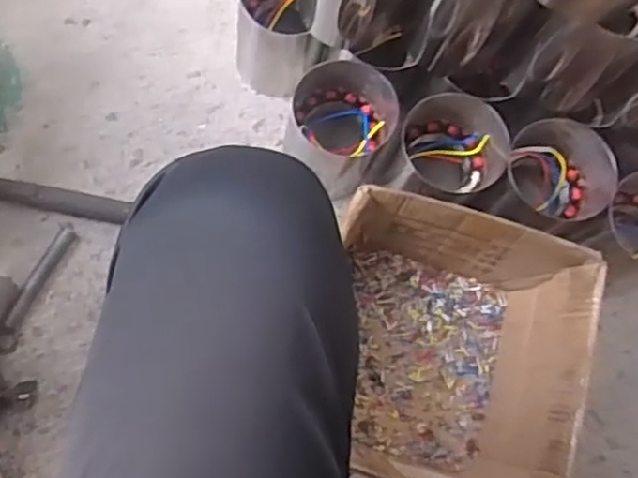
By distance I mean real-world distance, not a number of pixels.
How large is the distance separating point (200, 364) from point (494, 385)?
0.559 meters

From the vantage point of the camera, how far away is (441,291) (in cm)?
88.2

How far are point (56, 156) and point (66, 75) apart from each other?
0.125 metres

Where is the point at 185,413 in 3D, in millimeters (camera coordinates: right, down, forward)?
(-76, 98, 375)

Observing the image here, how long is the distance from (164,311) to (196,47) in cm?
64.8

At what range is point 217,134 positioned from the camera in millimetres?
913

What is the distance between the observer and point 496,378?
2.799 feet

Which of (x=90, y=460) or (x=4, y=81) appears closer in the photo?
(x=90, y=460)

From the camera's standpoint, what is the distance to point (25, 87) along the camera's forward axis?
89.2cm

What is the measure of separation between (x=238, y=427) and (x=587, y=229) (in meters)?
0.573

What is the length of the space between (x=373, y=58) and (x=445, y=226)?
293 mm

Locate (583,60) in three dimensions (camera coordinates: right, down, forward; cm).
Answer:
(28.6, -19.8, 78.1)

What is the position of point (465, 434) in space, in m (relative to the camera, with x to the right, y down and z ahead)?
(0.171, 0.233, 0.839)

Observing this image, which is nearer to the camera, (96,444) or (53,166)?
(96,444)

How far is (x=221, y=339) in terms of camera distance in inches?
14.87

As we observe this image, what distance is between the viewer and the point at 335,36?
31.52 inches

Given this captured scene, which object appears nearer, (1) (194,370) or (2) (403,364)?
(1) (194,370)

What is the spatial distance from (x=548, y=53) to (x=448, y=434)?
0.453 meters

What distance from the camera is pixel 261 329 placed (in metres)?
0.381

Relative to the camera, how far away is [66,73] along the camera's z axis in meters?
0.908

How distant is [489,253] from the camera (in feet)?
2.739
